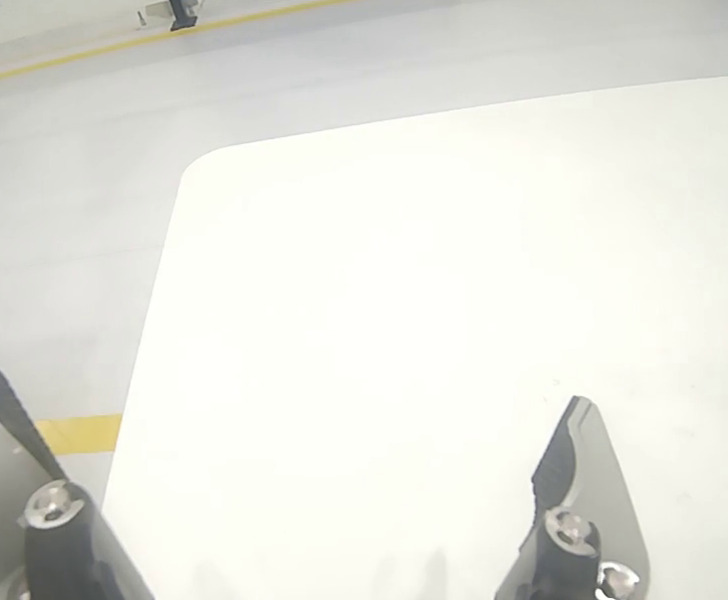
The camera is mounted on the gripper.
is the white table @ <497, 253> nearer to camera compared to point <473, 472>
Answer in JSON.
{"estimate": false}
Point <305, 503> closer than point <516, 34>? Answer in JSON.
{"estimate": true}
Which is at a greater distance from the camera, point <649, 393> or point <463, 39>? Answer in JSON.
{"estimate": "point <463, 39>"}
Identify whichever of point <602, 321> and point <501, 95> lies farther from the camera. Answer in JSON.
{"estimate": "point <501, 95>"}
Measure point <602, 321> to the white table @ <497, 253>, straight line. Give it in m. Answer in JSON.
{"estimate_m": 0.097}
